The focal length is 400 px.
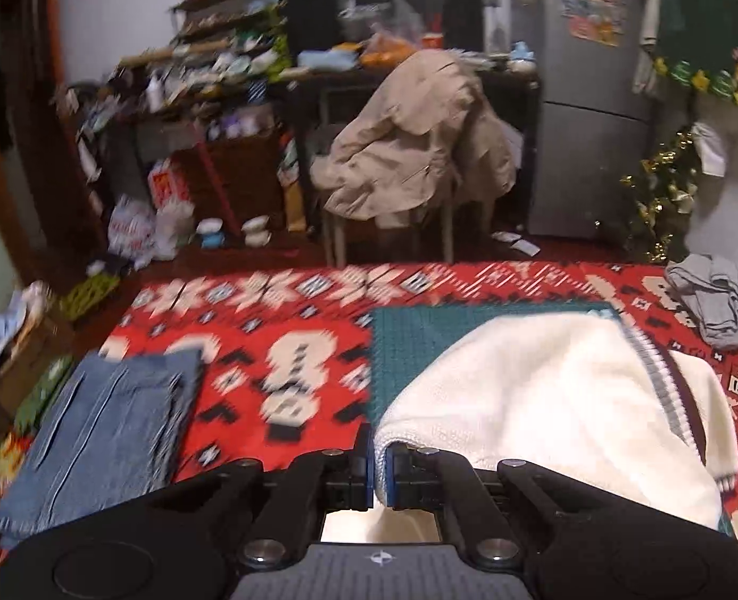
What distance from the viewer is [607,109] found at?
1244 millimetres

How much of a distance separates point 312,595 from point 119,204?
233.0cm

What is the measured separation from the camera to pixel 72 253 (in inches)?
77.43

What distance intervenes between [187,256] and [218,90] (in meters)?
0.80

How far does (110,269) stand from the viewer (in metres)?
1.66

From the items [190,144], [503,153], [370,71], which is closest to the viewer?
[503,153]

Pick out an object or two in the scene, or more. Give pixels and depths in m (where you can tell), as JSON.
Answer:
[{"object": "green cutting mat", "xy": [415, 337], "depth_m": 0.403}, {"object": "red patterned blanket", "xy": [287, 363], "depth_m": 0.382}, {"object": "cream knit sweater", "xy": [548, 395]}, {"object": "beige jacket", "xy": [420, 140], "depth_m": 0.980}]

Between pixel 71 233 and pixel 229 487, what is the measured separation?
2556 mm

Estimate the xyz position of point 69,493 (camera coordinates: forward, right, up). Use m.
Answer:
(0.222, -0.244, -0.145)

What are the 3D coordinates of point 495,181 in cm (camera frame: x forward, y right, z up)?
(114.8, 38.4, 37.5)

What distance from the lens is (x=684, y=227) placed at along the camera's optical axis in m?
1.17

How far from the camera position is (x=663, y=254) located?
120.9 centimetres

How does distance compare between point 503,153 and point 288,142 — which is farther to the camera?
point 288,142

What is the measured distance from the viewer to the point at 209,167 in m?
1.63

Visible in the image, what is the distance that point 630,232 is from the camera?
1263mm

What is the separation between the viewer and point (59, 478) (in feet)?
0.76

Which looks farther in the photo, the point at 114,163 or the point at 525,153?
the point at 114,163

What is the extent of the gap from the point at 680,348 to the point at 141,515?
1.652 ft
